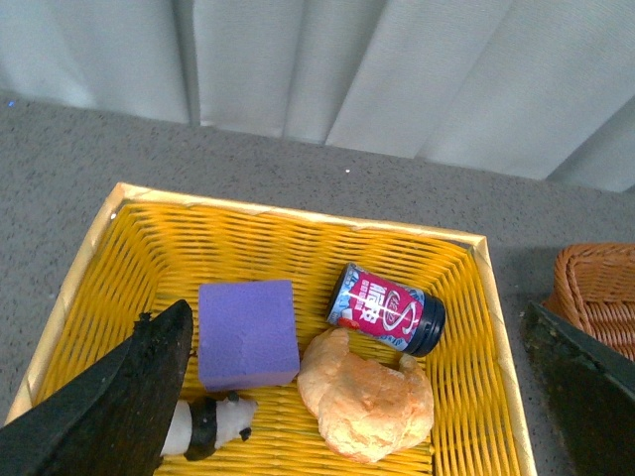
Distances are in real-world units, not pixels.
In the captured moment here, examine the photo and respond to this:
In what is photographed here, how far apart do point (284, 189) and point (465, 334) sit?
0.654 feet

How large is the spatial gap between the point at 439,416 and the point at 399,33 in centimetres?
28.2

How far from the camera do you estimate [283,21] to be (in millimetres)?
285

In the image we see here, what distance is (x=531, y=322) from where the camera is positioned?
97 millimetres

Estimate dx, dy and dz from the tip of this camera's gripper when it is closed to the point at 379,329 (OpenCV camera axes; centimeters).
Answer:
(3.4, 4.2, 17.9)

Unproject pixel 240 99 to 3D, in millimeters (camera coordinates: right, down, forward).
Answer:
(-68, -129, 350)

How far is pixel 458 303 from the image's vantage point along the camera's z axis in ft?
1.008

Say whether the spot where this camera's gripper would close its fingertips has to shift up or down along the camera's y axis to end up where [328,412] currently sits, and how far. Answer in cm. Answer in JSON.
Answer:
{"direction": "down", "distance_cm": 8.4}

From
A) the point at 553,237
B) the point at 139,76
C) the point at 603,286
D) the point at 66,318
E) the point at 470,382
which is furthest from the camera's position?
the point at 553,237

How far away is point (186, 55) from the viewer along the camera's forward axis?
1.096 feet

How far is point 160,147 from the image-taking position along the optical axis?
0.366m

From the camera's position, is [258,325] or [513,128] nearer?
[258,325]

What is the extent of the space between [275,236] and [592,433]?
24.2cm

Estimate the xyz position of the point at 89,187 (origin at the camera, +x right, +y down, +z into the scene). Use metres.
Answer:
(-0.193, -0.048, 0.334)

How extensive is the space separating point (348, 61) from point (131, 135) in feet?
0.687

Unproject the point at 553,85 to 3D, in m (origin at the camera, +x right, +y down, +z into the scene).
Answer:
(0.206, -0.138, 0.342)

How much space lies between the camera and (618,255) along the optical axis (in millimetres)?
341

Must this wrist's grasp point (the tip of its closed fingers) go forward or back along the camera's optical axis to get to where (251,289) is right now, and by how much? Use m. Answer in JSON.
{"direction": "forward", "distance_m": 0.147}

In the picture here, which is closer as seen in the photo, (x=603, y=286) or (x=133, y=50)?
(x=133, y=50)

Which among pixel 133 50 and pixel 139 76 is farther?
pixel 139 76

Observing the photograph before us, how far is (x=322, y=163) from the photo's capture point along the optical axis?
1.299 ft

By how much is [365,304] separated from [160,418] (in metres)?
0.205

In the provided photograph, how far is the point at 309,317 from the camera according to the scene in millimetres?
313

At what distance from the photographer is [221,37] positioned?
0.288 meters

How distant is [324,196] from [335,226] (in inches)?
3.34

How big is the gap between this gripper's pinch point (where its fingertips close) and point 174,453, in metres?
0.188

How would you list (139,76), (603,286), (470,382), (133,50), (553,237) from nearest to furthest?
(470,382)
(133,50)
(139,76)
(603,286)
(553,237)
